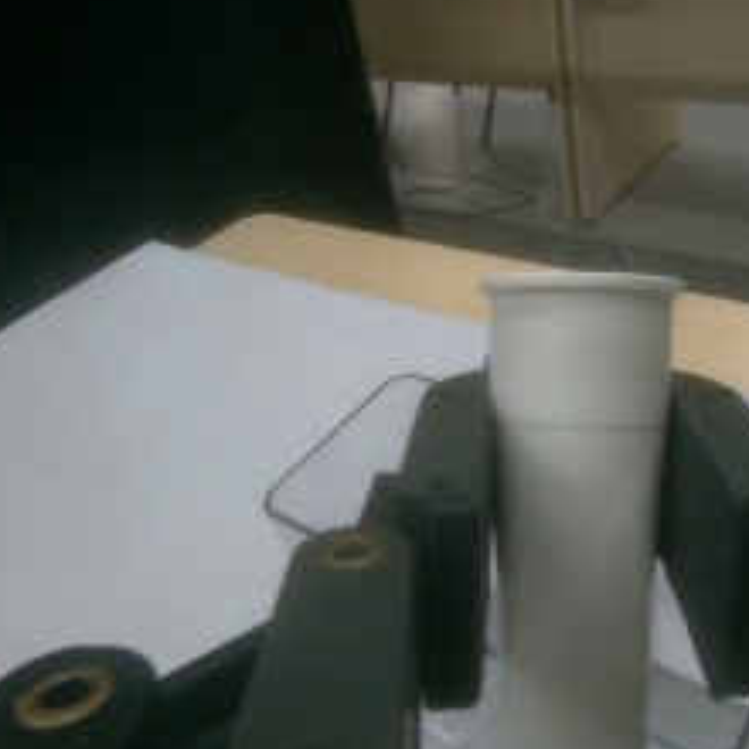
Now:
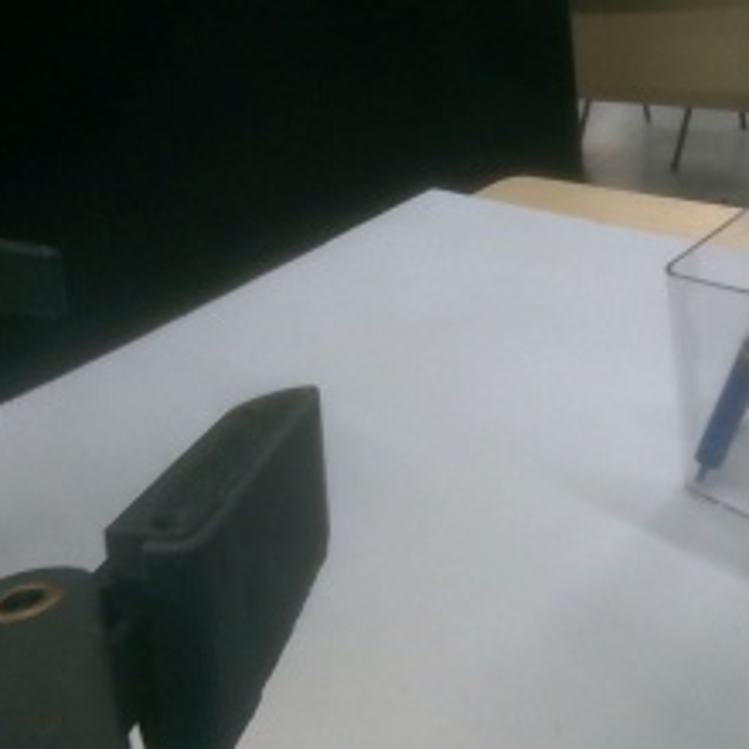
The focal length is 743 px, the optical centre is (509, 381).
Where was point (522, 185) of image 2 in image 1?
[260, 228]
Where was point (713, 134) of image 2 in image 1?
[522, 106]
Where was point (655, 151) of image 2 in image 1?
[466, 126]
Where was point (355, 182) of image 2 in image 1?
[111, 196]
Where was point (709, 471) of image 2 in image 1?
hidden
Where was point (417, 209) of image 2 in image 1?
[127, 269]
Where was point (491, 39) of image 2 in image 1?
[258, 25]
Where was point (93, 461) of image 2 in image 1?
out of view
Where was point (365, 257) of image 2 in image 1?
[52, 343]
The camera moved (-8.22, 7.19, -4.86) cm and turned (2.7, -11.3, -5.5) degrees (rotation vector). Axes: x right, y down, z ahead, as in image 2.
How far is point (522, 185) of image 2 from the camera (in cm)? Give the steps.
Same point in image 1: (260, 228)
Lens distortion: small
Corrected for the turn = (260, 228) rotated by (-2.7, 11.3, 5.5) degrees = (429, 255)
Parallax in x = 429 − 522 = -93 px
Pixels from centre = 429 − 509 = -80 px
Depth = (focal length × move right − pixels from centre × move ahead) ÷ parallax = (743 × (-8.22) − (-80) × (-4.86)) ÷ (-93) = (-6107.46 − 388.8) ÷ (-93) = -6496.26 ÷ (-93) = 69.9 cm
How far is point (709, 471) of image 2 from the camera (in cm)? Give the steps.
Same point in image 1: hidden, so can't triangulate
Depth ≈ 28.9 cm
